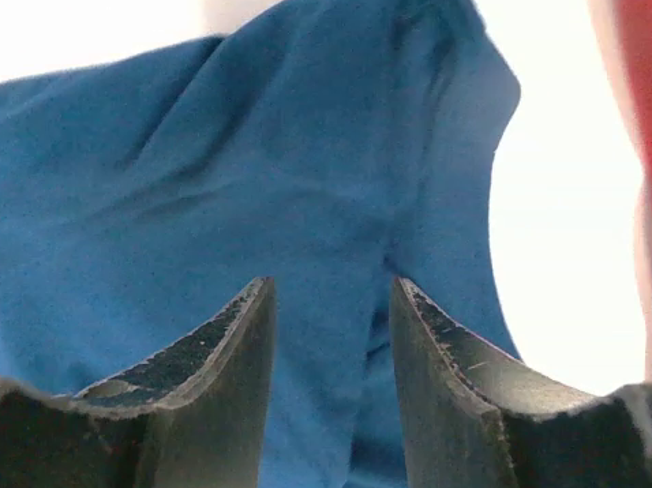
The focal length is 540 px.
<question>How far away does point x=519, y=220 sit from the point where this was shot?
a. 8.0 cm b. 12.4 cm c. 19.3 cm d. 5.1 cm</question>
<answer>c.</answer>
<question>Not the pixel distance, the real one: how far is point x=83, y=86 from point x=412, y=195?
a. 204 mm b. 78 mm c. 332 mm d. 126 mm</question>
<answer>d.</answer>
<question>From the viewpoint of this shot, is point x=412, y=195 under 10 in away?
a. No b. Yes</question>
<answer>b.</answer>
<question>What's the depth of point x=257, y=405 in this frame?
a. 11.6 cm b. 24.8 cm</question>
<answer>a.</answer>
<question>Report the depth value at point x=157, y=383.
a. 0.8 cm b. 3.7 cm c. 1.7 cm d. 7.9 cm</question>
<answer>d.</answer>
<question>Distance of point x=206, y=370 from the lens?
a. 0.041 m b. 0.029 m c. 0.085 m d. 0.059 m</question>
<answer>c.</answer>
